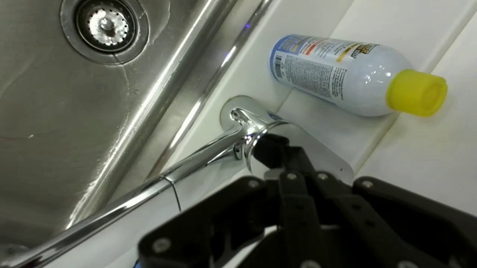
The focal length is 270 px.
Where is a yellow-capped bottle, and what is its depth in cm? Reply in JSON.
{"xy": [358, 73], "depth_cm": 23.0}
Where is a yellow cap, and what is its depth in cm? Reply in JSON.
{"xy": [416, 93], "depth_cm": 20.4}
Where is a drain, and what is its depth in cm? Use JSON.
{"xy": [105, 19], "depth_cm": 38.8}
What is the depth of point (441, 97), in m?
0.208
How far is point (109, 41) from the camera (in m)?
0.399
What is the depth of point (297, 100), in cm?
36.7
